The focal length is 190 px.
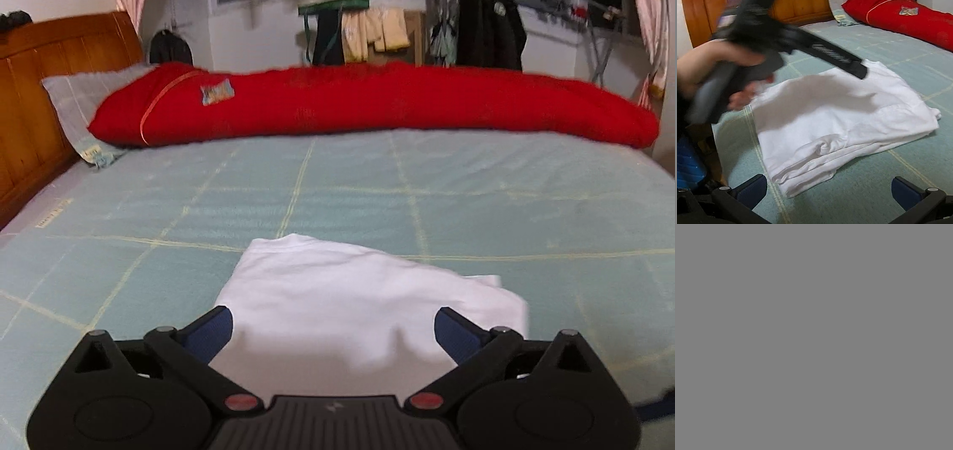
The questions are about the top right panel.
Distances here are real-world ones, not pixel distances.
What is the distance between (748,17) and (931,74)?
399 mm

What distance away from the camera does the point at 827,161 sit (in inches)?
8.16

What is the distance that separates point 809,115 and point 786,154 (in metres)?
0.078

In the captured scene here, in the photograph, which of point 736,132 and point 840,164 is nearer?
point 840,164

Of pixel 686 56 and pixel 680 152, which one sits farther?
pixel 680 152

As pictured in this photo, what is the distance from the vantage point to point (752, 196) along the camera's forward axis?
0.360ft

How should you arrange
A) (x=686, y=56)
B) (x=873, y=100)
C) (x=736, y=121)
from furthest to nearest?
(x=736, y=121) > (x=873, y=100) > (x=686, y=56)

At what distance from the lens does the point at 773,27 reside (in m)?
0.156

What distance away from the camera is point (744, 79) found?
0.192 meters

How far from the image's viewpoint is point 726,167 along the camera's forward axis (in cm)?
24.9

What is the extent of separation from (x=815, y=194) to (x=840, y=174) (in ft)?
0.122

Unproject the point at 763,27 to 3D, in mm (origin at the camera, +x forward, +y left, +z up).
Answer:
(153, 45, 73)

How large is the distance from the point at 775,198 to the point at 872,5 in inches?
39.80

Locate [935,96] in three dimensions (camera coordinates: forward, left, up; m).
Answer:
(0.304, -0.218, 0.033)

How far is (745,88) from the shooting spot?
0.653ft

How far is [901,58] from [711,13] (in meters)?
0.931

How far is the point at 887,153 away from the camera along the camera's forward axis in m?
0.216

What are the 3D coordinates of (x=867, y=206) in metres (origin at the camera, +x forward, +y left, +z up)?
(0.166, -0.049, -0.090)

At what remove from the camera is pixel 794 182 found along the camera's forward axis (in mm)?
190

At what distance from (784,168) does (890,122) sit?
0.473 feet

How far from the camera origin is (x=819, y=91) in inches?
13.30

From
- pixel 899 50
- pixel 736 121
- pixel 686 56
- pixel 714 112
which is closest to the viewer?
pixel 686 56

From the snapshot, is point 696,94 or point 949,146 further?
point 949,146
